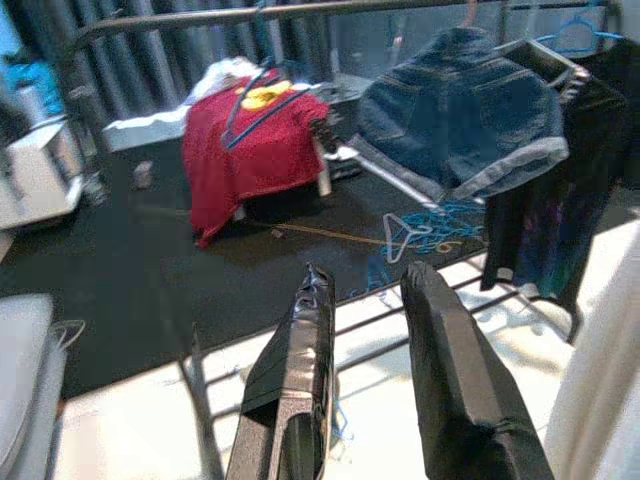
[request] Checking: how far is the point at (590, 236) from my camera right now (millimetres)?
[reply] Roughly 955 millimetres.
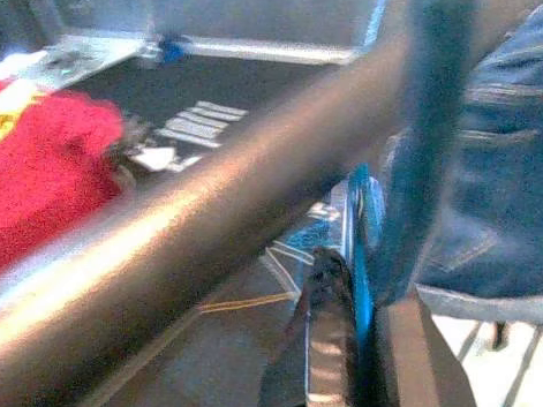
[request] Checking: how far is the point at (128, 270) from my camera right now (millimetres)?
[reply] Roughly 101 millimetres.
